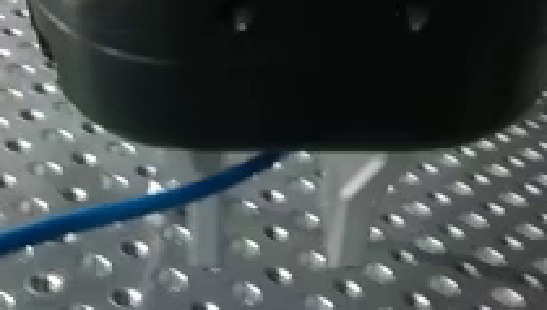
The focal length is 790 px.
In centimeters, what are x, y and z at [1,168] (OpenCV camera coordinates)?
(-7.8, 0.4, 22.2)

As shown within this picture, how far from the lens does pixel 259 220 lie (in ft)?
0.770

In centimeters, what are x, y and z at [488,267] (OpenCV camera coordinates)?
(6.6, 3.5, 24.6)

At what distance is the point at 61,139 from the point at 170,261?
6.6cm

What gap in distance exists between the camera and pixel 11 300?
0.584 ft

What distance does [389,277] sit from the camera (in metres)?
0.230

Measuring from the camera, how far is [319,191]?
258mm

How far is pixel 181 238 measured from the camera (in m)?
0.217

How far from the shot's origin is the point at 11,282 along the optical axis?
184 millimetres

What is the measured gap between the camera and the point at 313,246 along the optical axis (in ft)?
0.757

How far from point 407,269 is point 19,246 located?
0.111 meters

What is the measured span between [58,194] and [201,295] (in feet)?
0.175

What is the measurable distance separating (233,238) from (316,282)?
0.027 meters

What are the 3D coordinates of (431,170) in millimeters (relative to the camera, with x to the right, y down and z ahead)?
(58, 6, 295)

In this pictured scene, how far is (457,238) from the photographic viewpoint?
25.7cm

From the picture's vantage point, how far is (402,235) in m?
0.249
